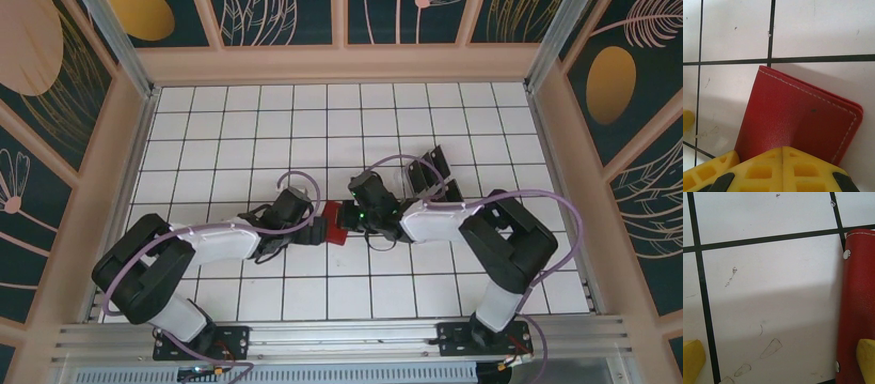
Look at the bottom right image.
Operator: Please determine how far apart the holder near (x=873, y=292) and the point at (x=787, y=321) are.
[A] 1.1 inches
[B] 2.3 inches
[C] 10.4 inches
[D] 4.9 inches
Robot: B
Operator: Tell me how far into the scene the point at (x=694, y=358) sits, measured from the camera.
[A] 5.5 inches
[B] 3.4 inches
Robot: B
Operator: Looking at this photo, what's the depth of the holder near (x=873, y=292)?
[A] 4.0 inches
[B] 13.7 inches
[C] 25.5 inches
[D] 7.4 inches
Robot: A
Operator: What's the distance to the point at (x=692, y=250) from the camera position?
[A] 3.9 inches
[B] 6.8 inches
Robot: A
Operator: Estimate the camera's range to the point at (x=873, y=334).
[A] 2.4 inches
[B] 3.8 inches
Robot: B
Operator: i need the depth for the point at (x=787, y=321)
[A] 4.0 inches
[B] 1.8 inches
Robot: A
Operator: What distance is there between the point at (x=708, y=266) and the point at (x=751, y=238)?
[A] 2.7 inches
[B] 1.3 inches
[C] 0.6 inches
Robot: B
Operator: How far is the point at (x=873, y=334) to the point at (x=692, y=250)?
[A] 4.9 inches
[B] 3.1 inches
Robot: A
